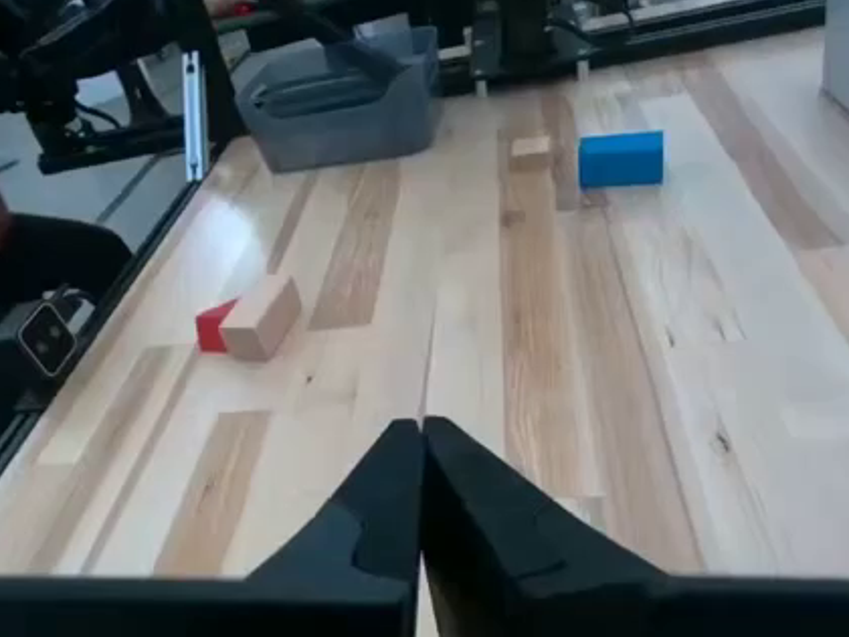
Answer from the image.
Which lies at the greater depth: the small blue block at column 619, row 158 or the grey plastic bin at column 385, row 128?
The grey plastic bin
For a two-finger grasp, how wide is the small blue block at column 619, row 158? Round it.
About 4 centimetres
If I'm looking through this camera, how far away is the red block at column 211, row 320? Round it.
About 46 centimetres
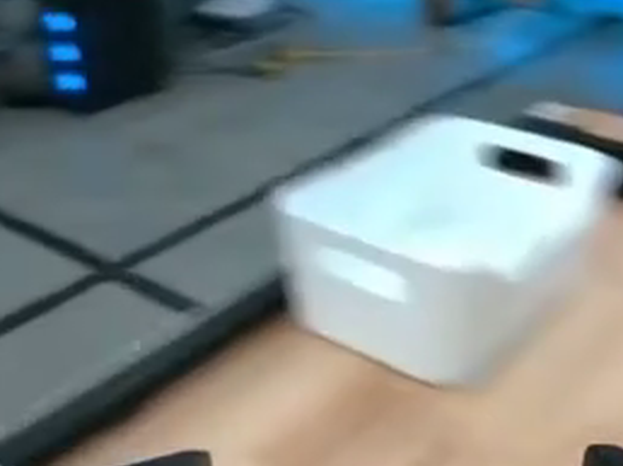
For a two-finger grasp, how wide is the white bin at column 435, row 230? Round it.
About 17 centimetres
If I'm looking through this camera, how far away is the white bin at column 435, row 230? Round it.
About 57 centimetres
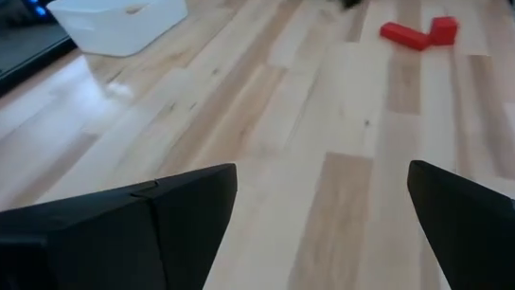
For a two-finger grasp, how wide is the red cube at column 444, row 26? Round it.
About 4 centimetres
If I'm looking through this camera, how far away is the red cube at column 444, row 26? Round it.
About 43 centimetres
